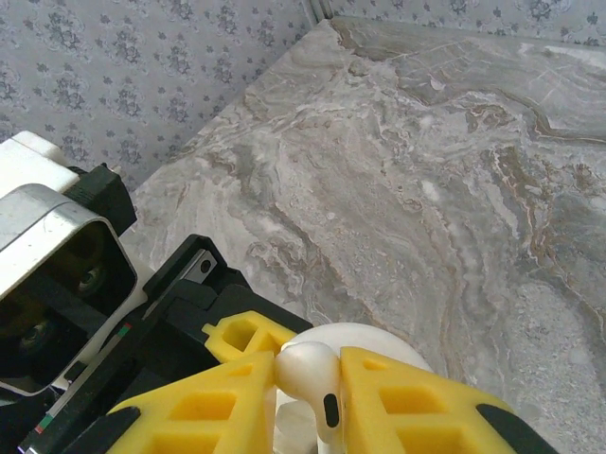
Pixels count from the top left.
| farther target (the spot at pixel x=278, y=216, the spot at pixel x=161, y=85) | The spot at pixel x=161, y=85. |
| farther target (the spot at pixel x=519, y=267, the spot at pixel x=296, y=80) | The spot at pixel x=296, y=80. |
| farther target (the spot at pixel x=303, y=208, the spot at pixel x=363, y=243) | The spot at pixel x=303, y=208. |
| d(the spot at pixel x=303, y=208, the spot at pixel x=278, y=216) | 1.3 inches. |
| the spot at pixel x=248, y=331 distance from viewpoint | 5.3 inches. |
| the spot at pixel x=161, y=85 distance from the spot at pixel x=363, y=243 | 18.9 inches. |
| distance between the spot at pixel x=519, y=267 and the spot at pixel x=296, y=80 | 18.6 inches. |
